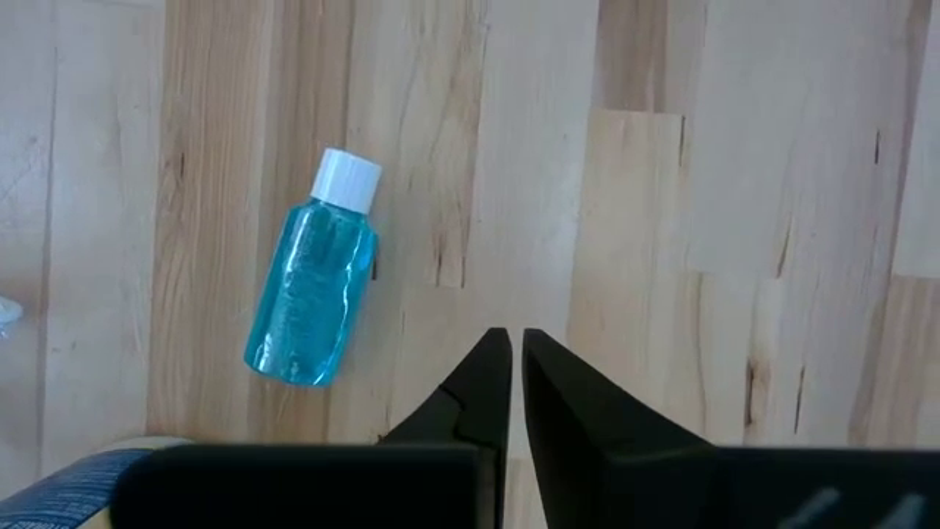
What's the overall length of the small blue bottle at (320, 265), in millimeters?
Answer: 90
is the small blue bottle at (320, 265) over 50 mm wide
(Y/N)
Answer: N
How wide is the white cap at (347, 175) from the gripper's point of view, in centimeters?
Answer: 2.2
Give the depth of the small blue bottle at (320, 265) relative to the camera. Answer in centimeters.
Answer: 17.9
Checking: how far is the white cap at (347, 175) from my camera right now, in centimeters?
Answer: 17.5
